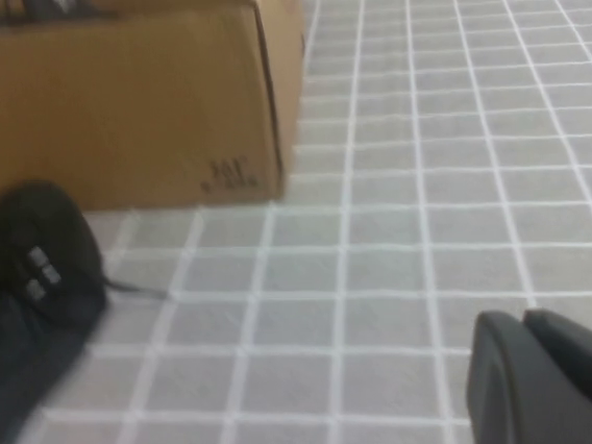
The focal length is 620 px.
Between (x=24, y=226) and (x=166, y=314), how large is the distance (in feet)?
0.30

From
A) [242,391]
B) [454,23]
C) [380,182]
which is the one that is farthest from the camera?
[454,23]

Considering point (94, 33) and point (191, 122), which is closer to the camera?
point (94, 33)

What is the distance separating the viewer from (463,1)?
2.245 ft

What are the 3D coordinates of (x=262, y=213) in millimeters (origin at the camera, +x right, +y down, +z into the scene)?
(-22, -6, 407)

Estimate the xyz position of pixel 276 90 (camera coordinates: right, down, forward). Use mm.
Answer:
(-12, -80, 381)

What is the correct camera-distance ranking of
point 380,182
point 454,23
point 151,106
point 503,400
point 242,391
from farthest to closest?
point 454,23 > point 380,182 > point 151,106 > point 242,391 > point 503,400

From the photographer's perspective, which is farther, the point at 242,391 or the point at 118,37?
the point at 118,37

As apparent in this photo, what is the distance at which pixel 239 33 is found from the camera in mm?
336

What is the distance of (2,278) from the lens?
0.33 metres

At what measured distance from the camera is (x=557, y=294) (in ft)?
1.06

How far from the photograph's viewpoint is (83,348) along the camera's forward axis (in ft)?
1.07

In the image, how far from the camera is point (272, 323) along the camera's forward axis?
329 mm

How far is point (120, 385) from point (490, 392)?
0.24m

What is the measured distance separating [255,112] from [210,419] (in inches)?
6.93

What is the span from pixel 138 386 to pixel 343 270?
0.13m

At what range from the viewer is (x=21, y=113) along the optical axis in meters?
0.37

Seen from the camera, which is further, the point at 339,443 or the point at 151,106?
the point at 151,106

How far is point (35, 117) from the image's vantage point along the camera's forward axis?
0.37 meters

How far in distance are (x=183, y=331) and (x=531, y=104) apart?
320mm

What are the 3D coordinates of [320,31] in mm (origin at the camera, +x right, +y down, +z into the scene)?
(25, -197, 658)

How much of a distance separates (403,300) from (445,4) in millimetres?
457

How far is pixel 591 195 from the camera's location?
387mm
